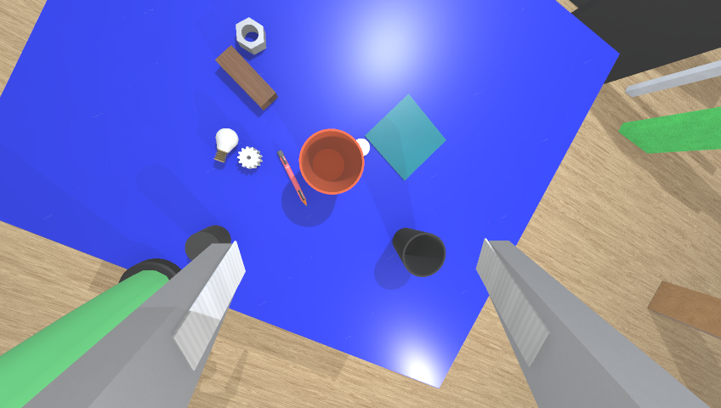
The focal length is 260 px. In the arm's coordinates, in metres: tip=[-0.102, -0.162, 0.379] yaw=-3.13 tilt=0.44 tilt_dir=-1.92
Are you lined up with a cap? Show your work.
Cap: pixel (364, 145)
Spot straight below the gripper: (326, 192)
Gap right in the image ~ 0.066 m
Gap up in the image ~ 0.078 m
Image right, in the arm's axes = (cos(yaw), sin(yaw)) = (cos(-3.13), sin(-3.13)) = (-1.000, -0.012)
Image up, in the arm's axes = (-sin(yaw), cos(yaw)) = (0.012, -1.000)
Move = gap right * image right + gap up * image up = 0.066 * (-1.000, -0.012) + 0.078 * (0.012, -1.000) = (-0.065, -0.079) m
Goal = tip + move = (-0.102, -0.162) + (-0.065, -0.079) = (-0.167, -0.241) m
Distance to move = sqrt((-0.065)**2 + (-0.079)**2) = 0.102 m
Lined up (within 0.02 m)? 0.102 >= 0.02, so no
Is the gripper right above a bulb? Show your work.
Bulb: pixel (225, 143)
Spot straight below the gripper: (326, 192)
Gap right in the image ~ -0.149 m
Gap up in the image ~ 0.080 m
Image right, in the arm's axes = (cos(yaw), sin(yaw)) = (cos(-3.13), sin(-3.13)) = (-1.000, -0.012)
Image up, in the arm's axes = (-sin(yaw), cos(yaw)) = (0.012, -1.000)
Move = gap right * image right + gap up * image up = -0.149 * (-1.000, -0.012) + 0.080 * (0.012, -1.000) = (0.150, -0.078) m
Goal = tip + move = (-0.102, -0.162) + (0.150, -0.078) = (0.048, -0.240) m
Distance to move = sqrt(0.150**2 + (-0.078)**2) = 0.169 m
Lined up (within 0.02 m)? 0.169 >= 0.02, so no
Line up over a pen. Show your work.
Pen: pixel (292, 177)
Spot straight below the gripper: (326, 192)
Gap right in the image ~ -0.056 m
Gap up in the image ~ 0.027 m
Image right, in the arm's axes = (cos(yaw), sin(yaw)) = (cos(-3.13), sin(-3.13)) = (-1.000, -0.012)
Image up, in the arm's axes = (-sin(yaw), cos(yaw)) = (0.012, -1.000)
Move = gap right * image right + gap up * image up = -0.056 * (-1.000, -0.012) + 0.027 * (0.012, -1.000) = (0.056, -0.026) m
Goal = tip + move = (-0.102, -0.162) + (0.056, -0.026) = (-0.046, -0.188) m
Distance to move = sqrt(0.056**2 + (-0.026)**2) = 0.062 m
Lined up to begin with (within 0.02 m)? 0.062 >= 0.02, so no
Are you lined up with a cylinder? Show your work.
Cylinder: pixel (206, 240)
Spot straight below the gripper: (326, 192)
Gap right in the image ~ -0.179 m
Gap up in the image ~ -0.063 m
Image right, in the arm's axes = (cos(yaw), sin(yaw)) = (cos(-3.13), sin(-3.13)) = (-1.000, -0.012)
Image up, in the arm's axes = (-sin(yaw), cos(yaw)) = (0.012, -1.000)
Move = gap right * image right + gap up * image up = -0.179 * (-1.000, -0.012) + (-0.063) * (0.012, -1.000) = (0.178, 0.065) m
Goal = tip + move = (-0.102, -0.162) + (0.178, 0.065) = (0.076, -0.097) m
Distance to move = sqrt(0.178**2 + 0.065**2) = 0.189 m
Lined up (within 0.02 m)? 0.189 >= 0.02, so no
